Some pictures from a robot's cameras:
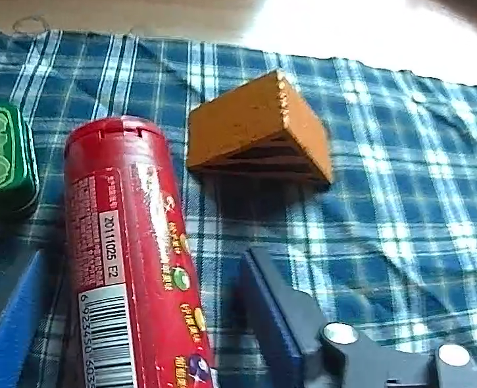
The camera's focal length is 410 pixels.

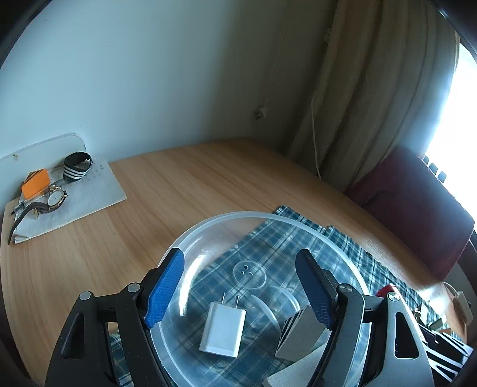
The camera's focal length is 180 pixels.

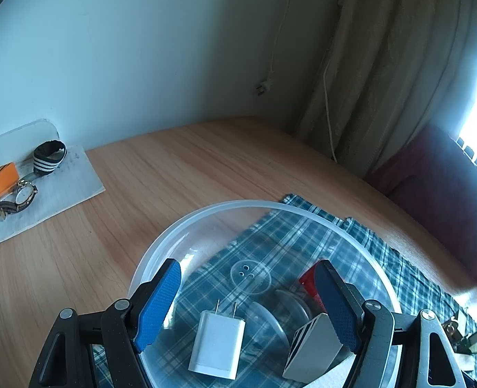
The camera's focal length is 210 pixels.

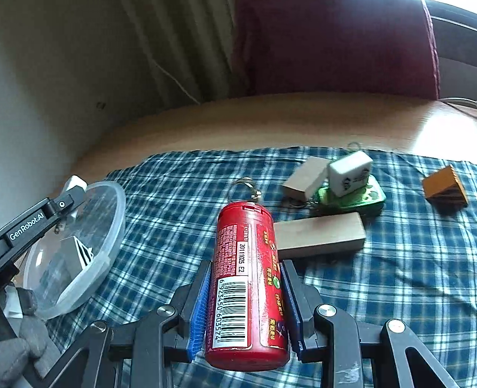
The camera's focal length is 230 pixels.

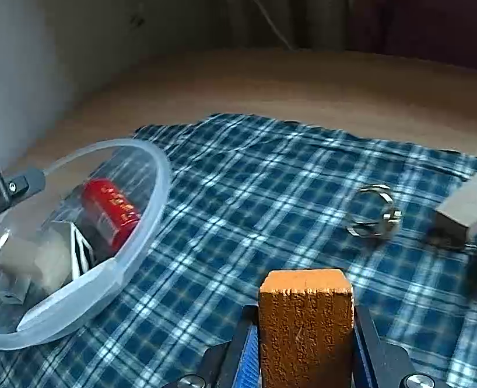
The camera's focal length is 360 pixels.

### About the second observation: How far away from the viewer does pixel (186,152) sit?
About 37.1 centimeters.

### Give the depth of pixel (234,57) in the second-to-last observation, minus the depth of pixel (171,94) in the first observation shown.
34.1 centimeters.

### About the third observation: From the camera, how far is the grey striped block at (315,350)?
About 10.6 centimeters.

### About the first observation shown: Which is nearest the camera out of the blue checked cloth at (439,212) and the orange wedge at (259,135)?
The orange wedge.

